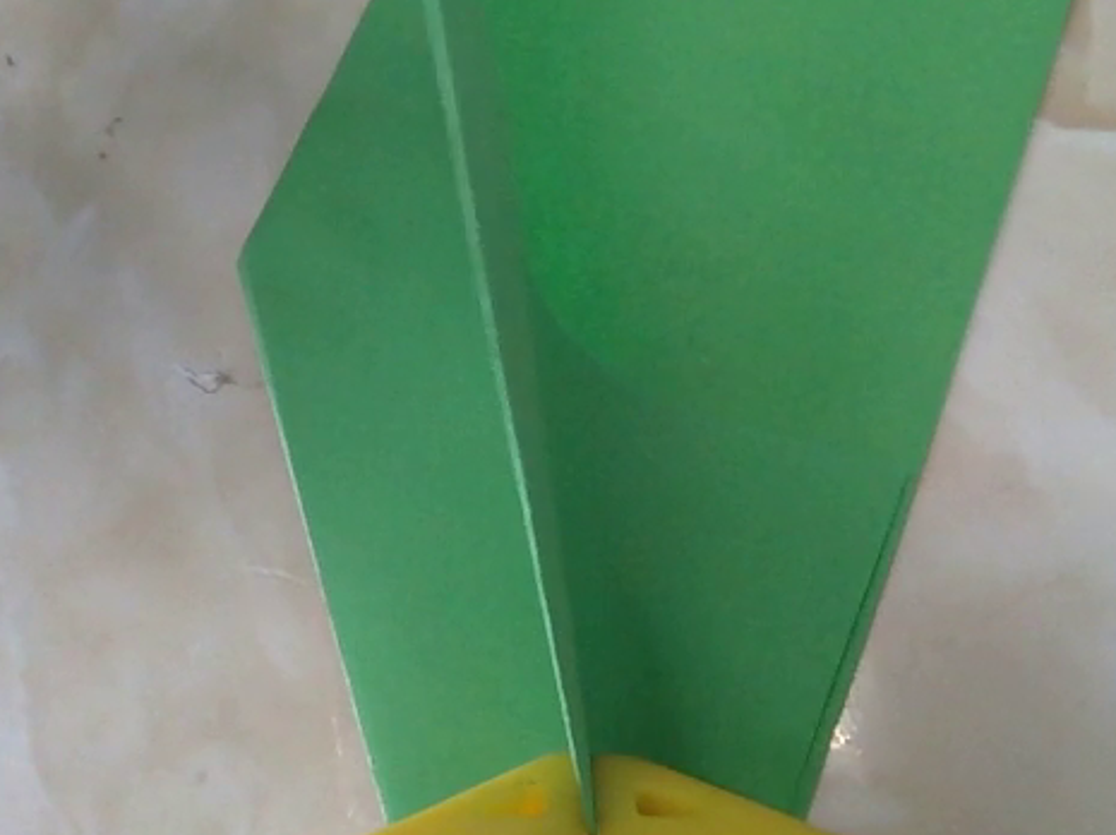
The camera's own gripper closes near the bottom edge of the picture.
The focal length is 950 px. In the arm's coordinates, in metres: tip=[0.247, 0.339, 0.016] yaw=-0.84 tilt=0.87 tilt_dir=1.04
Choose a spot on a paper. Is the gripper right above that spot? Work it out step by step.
Paper: pixel (726, 296)
Where the gripper would land: (606, 806)
Error right in the picture ≈ 0.017 m
Error up in the picture ≈ 0.056 m
Picture right, in the arm's axes = (cos(yaw), sin(yaw)) = (cos(-0.84), sin(-0.84)) = (0.667, -0.745)
Picture up, in the arm's axes = (-sin(yaw), cos(yaw)) = (0.745, 0.667)
Move = error right · picture right + error up · picture up = 0.017 · (0.667, -0.745) + 0.056 · (0.745, 0.667) = (0.053, 0.025) m
Target = tip + move = (0.247, 0.339) + (0.053, 0.025) = (0.300, 0.364) m
Distance to move = √(0.053² + 0.025²) = 0.059 m
Lined up (within 0.02 m)? 0.059 ≥ 0.02, so no
